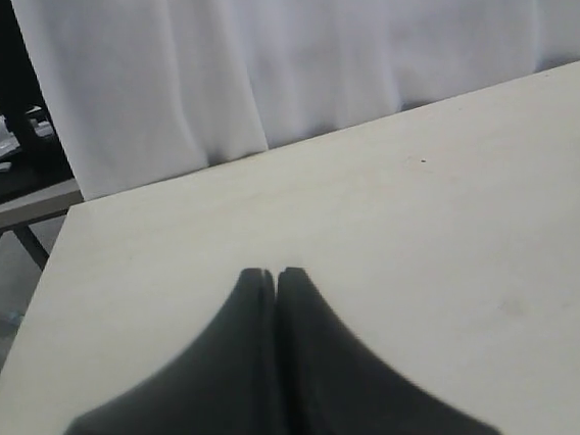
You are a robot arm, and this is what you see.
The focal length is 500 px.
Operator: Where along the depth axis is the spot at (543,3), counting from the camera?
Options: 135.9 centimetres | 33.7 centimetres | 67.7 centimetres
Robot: 67.7 centimetres
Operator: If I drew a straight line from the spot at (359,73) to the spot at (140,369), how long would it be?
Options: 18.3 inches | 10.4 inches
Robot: 18.3 inches
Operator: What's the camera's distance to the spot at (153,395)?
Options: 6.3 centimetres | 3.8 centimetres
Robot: 6.3 centimetres
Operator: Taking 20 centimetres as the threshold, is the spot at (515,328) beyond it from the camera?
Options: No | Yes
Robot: Yes
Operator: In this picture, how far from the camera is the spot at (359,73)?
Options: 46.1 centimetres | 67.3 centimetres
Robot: 67.3 centimetres
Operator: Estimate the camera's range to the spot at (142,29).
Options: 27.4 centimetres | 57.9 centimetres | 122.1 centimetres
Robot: 57.9 centimetres
